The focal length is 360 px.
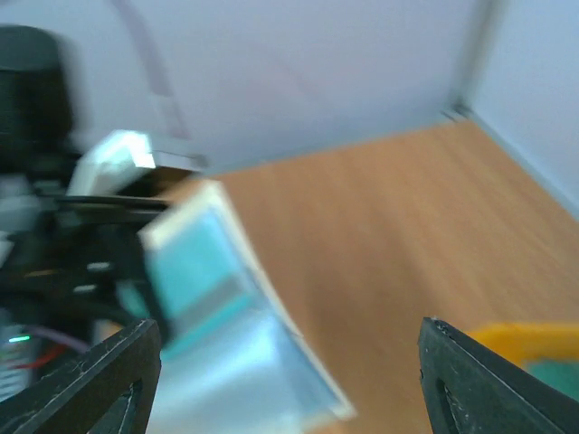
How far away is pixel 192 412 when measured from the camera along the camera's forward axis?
7.80 inches

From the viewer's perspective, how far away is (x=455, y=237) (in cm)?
52.8

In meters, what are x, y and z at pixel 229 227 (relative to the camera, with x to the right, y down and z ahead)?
(-0.033, 0.007, 0.203)

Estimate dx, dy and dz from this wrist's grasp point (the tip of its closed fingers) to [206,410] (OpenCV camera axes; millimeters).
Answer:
(-45, 75, 101)

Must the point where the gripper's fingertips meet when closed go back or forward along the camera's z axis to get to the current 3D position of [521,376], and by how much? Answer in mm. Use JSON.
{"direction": "back", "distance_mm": 32}

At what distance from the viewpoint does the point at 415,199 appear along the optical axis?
22.96 inches

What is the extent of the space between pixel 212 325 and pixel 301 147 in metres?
0.60

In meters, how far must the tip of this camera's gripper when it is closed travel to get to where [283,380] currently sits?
0.11

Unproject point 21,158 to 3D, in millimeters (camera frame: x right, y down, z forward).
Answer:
(-181, -38, 239)

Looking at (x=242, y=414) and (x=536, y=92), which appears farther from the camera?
(x=536, y=92)

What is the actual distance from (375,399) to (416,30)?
1.999 feet

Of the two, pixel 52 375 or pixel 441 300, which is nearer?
pixel 52 375

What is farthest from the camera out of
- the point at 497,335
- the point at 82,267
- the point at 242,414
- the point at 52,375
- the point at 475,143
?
the point at 475,143

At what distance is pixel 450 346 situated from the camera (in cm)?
7.9

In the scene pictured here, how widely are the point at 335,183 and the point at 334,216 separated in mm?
77

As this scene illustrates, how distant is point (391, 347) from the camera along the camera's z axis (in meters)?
0.43

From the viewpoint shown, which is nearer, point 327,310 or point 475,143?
point 327,310

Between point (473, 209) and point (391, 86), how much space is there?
305 mm

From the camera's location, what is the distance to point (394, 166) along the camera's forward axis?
25.09 inches

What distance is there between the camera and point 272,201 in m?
0.61

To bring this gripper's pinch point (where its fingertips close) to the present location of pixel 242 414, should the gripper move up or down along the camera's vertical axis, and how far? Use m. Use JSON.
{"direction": "down", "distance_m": 0.075}

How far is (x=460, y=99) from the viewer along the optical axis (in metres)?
0.77

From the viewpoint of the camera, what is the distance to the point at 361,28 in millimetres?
614

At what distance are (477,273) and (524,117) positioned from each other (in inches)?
13.06

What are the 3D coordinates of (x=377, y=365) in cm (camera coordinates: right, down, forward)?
(10.8, 17.9, 42.0)

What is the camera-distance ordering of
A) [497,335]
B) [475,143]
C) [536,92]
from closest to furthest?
[497,335]
[536,92]
[475,143]

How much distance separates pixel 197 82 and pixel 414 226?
0.43 metres
